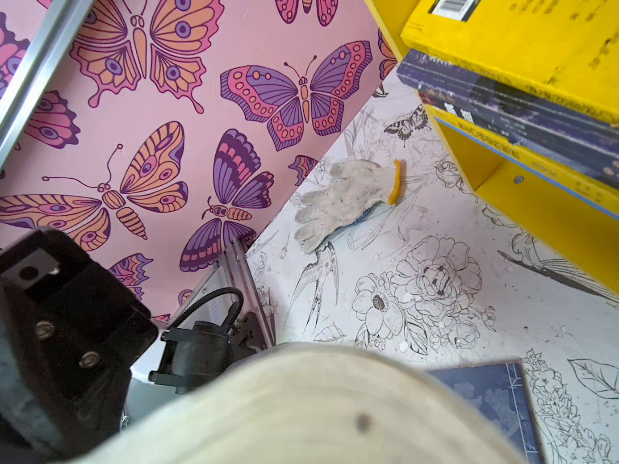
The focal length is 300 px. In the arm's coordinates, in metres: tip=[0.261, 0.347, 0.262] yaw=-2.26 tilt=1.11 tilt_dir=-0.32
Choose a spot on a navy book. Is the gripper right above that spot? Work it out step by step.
Navy book: at (489, 386)
Going straight down, the gripper lands at: (513, 445)
Gap right in the image ≈ -0.009 m
Gap up in the image ≈ 0.047 m
Image right, in the arm's axes = (cos(yaw), sin(yaw)) = (cos(-2.26), sin(-2.26)) = (-0.636, -0.772)
Image up, in the arm's axes = (-sin(yaw), cos(yaw)) = (0.772, -0.636)
Move = gap right × image right + gap up × image up = -0.009 × (-0.636, -0.772) + 0.047 × (0.772, -0.636) = (0.042, -0.023) m
Target = tip + move = (0.261, 0.347) + (0.042, -0.023) = (0.303, 0.324) m
Length of the move = √(0.042² + (-0.023)²) = 0.048 m
Lined up (within 0.02 m)? 0.048 ≥ 0.02, so no
